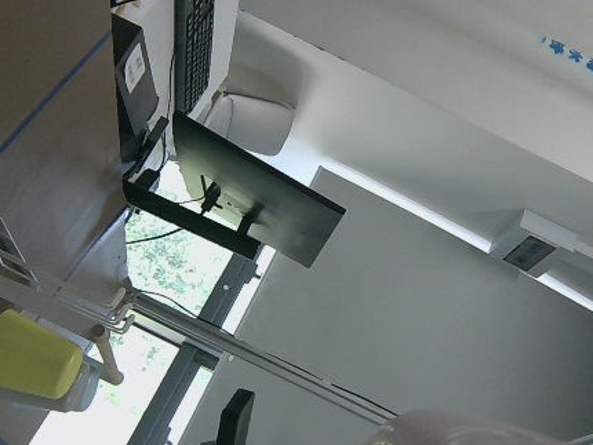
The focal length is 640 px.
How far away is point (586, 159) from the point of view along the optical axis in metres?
2.338

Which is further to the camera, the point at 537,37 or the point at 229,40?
the point at 537,37

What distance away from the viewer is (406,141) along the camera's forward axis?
8.382 ft

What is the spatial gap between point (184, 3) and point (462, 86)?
1444 millimetres

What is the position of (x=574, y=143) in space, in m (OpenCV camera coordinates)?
(1.026, -0.290, 2.353)

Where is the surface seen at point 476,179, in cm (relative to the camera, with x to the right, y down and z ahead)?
(72.3, -17.2, 256.4)

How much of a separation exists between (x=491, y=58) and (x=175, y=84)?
58.52 inches

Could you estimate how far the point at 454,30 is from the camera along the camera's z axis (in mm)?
2459

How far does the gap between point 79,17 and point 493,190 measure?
7.095ft

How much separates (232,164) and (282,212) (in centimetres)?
13.7

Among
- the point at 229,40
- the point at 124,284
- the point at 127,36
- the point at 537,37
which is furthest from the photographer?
the point at 537,37

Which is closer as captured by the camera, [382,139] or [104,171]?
[104,171]

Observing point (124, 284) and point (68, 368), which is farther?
point (124, 284)

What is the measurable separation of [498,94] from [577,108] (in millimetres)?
314

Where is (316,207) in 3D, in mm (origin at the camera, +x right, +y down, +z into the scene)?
(32, -25, 1038)

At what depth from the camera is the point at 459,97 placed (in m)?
2.355

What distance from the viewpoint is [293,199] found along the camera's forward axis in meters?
1.058

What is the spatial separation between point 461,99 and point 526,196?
494 mm

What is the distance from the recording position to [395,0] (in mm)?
2470

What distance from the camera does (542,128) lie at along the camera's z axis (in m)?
2.357

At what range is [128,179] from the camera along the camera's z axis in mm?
1305

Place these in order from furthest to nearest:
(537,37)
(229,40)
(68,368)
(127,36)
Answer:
(537,37), (229,40), (127,36), (68,368)

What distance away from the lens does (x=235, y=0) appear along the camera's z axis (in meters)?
1.520
